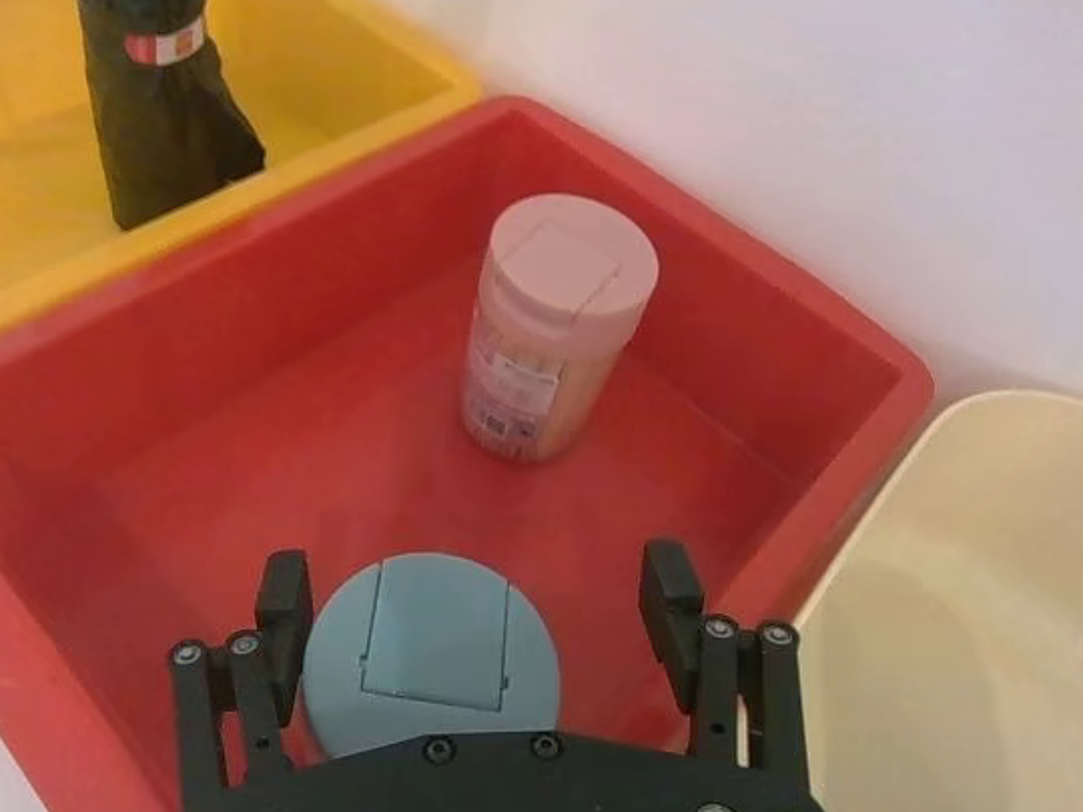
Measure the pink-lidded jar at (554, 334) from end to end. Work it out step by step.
Actual size ~ 8.8 cm
Opposite edges: (523, 460), (588, 200)
Size in pixels = sqrt((588 - 523)**2 + (460 - 200)**2) = 268 px
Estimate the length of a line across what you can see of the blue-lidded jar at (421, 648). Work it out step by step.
Actual size ~ 4.9 cm
Opposite edges: (304, 664), (549, 632)
Size in pixels = sqrt((549 - 304)**2 + (664 - 632)**2) = 247 px
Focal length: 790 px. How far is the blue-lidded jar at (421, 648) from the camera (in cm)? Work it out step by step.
Distance from the camera = focal length * actual size / size in pixels = 790 * 4.9 / 247 = 15.7 cm
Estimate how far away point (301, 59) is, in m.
0.347
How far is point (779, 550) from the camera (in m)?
0.189
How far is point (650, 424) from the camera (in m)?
0.291
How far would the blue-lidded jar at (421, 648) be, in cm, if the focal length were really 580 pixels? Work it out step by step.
Distance from the camera = focal length * actual size / size in pixels = 580 * 4.9 / 247 = 11.5 cm
